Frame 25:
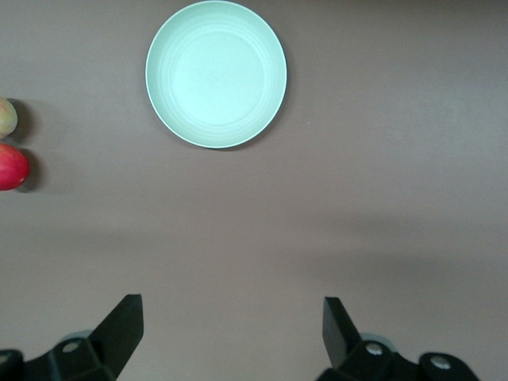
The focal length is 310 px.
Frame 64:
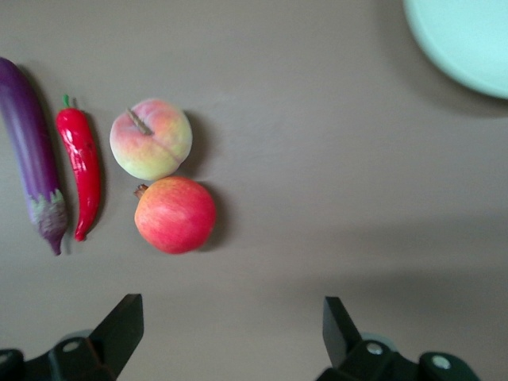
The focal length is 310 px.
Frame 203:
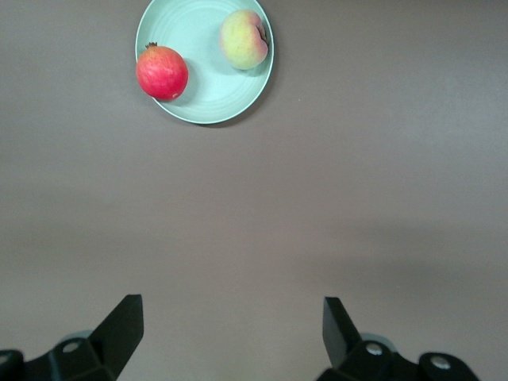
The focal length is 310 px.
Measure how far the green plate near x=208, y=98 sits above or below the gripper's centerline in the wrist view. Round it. Up 0.18 m
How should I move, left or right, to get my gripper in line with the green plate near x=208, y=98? Left
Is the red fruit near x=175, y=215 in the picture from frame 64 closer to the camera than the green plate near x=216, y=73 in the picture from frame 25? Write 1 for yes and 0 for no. 1
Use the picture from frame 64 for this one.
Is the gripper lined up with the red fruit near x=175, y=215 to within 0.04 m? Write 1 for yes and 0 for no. 0
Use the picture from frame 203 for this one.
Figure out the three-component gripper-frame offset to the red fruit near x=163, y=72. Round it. Left 0.12 m, up 0.20 m and forward 0.32 m
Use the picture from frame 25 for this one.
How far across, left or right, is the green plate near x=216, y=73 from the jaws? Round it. Left 0.05 m
